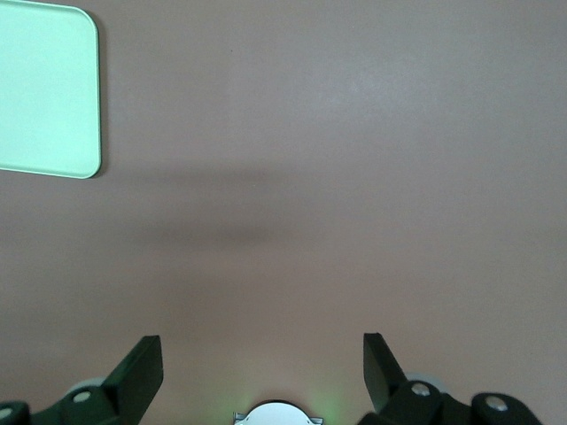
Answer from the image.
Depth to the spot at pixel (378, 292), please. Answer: Roughly 60.6 cm.
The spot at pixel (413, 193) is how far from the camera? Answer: It's roughly 56.1 cm from the lens.
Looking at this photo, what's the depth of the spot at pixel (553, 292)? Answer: 58.8 cm, roughly.
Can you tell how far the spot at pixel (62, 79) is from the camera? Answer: About 55.1 cm.
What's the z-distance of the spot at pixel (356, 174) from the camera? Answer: Close to 55.8 cm.
